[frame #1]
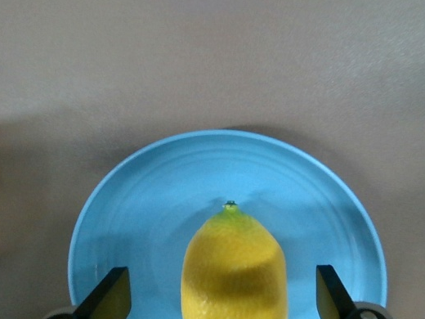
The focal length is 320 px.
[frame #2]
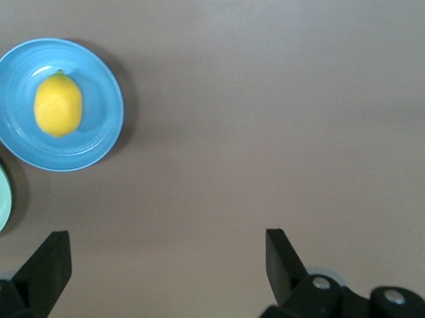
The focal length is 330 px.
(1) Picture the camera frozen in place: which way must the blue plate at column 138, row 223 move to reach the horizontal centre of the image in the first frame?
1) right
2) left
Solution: 1)
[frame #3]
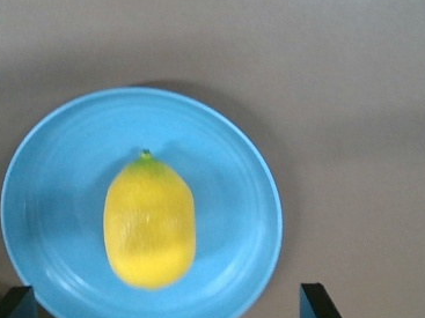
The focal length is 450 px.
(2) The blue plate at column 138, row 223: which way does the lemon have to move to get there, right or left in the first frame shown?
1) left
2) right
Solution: 1)
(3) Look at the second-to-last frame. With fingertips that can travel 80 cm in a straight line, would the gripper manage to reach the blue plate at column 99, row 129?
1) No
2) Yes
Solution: 2)
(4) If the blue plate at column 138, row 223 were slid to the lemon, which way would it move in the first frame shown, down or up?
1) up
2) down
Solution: 2)
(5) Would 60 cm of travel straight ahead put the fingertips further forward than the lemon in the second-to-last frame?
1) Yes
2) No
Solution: 1)
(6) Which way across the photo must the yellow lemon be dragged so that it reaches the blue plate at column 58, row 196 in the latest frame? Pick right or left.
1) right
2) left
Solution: 2)
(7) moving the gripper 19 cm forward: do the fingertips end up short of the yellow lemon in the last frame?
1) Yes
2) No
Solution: 2)
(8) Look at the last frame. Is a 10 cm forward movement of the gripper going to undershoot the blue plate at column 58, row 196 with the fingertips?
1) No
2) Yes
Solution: 2)
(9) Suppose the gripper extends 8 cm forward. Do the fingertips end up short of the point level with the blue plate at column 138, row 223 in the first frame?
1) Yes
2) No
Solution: 2)
